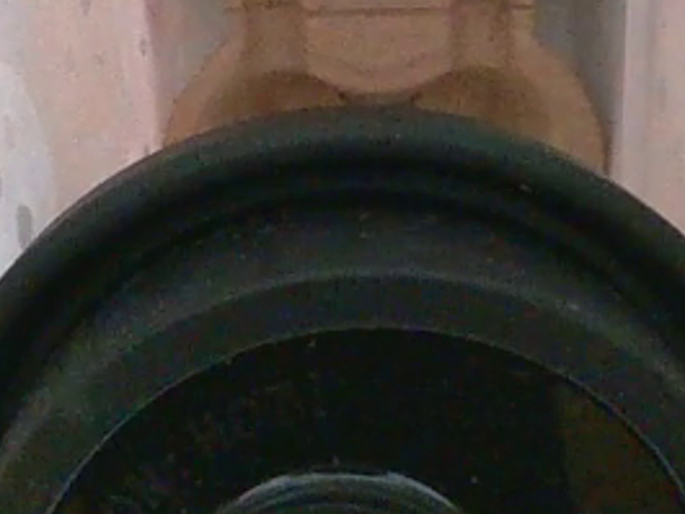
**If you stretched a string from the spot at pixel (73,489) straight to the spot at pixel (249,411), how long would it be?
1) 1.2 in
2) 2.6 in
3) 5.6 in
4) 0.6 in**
4

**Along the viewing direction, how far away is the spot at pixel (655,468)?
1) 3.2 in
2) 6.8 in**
1

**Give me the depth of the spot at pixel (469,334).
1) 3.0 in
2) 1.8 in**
1

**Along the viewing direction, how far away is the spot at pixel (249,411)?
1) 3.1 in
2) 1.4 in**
1

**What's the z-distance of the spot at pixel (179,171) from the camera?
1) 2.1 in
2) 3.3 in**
2

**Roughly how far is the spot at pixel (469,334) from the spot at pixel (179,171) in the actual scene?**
1.1 in

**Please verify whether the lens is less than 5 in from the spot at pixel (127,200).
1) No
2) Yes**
2

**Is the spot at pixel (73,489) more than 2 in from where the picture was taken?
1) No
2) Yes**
2

